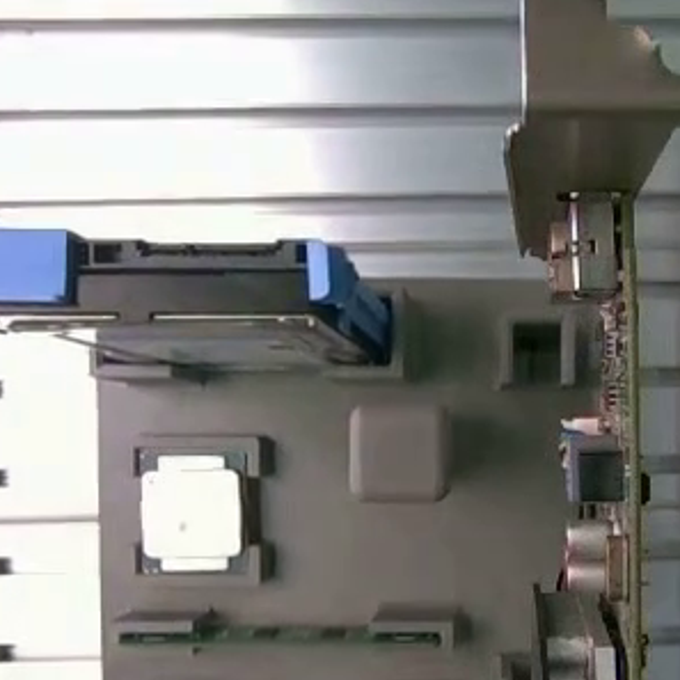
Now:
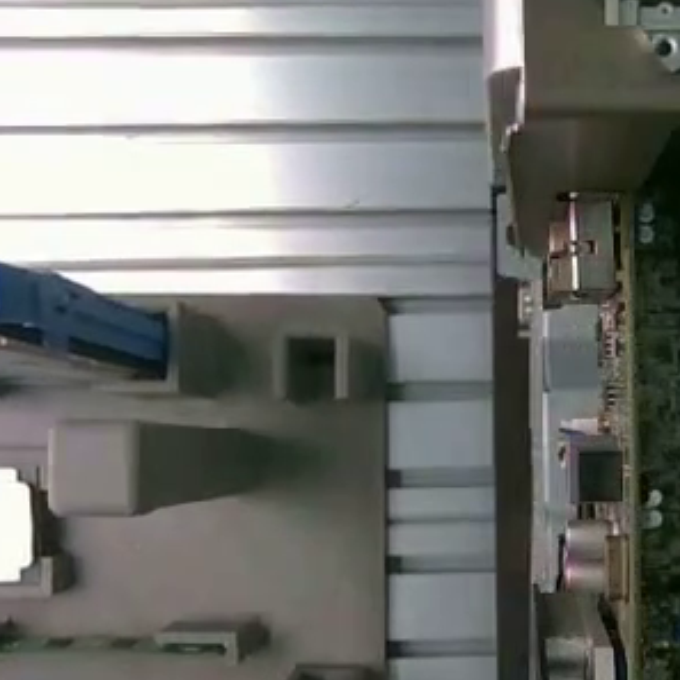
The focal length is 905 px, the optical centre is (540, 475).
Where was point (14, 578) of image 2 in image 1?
[222, 567]
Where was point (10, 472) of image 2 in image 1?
[218, 460]
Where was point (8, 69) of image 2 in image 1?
[207, 51]
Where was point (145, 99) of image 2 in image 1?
[346, 81]
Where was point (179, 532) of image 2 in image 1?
[382, 520]
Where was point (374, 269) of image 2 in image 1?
hidden
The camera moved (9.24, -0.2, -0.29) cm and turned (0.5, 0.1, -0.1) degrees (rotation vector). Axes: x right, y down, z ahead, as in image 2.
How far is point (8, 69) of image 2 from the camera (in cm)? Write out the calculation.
Same point in image 1: (207, 51)
Lens distortion: too large to triangulate
Depth ≈ 40.5 cm
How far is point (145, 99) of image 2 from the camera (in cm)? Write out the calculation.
Same point in image 1: (346, 81)
Lens distortion: small
With the camera's turn undone = (346, 81) rotated by (-0.5, -0.1, 0.1) degrees = (346, 90)
Parallax in x = 346 - 145 = 201 px
Pixels from centre = 346 - 540 = -194 px
Depth = (focal length · move right - pixels from centre · move ahead) / parallax = (905 · 9.24 - (-194) · (-0.29)) / 201 = (8362.2 - 56.26) / 201 = 8305.94 / 201 = 41.3 cm
